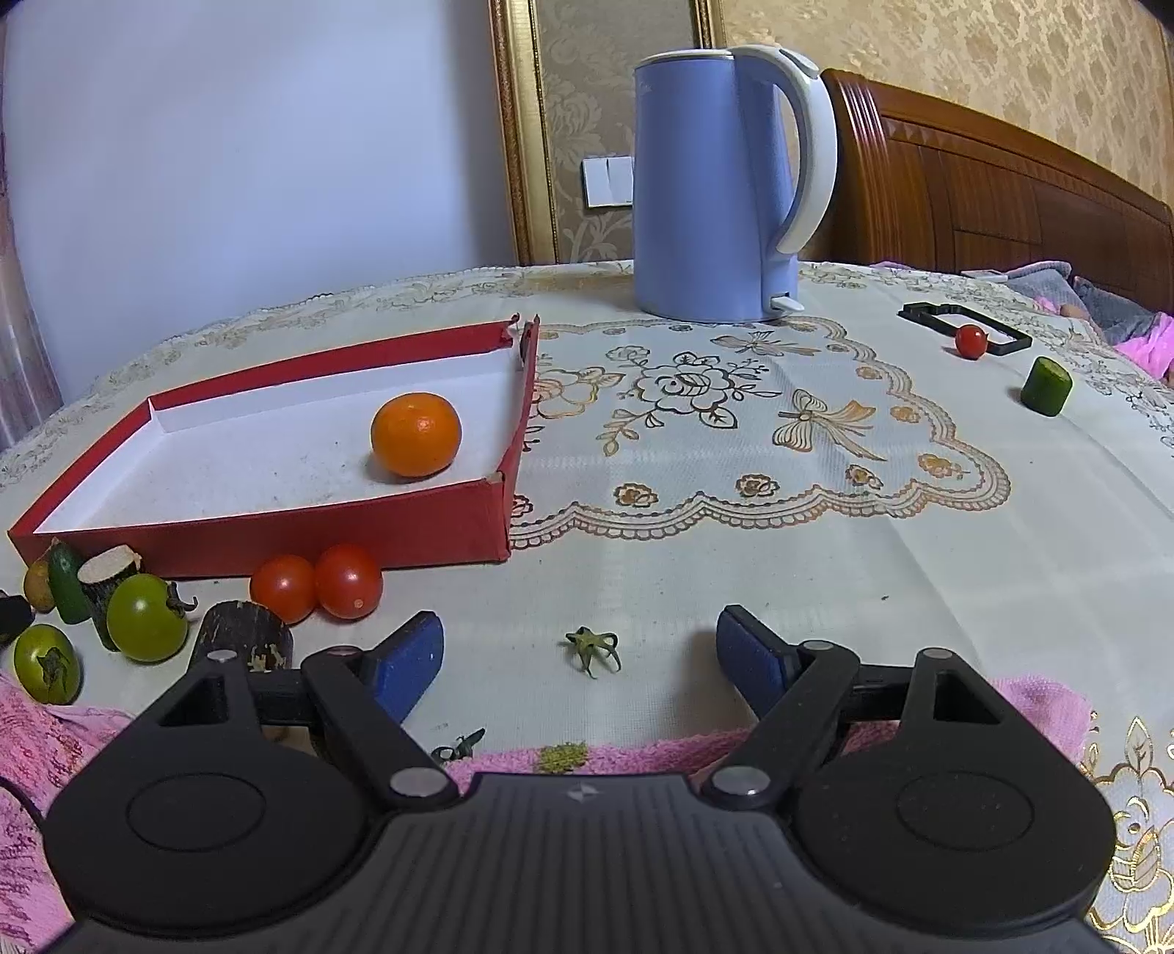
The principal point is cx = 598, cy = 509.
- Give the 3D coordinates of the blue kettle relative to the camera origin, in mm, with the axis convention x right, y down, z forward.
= (108, -203, 372)
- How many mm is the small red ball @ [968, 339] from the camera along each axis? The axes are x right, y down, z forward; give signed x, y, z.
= (292, -114, 328)
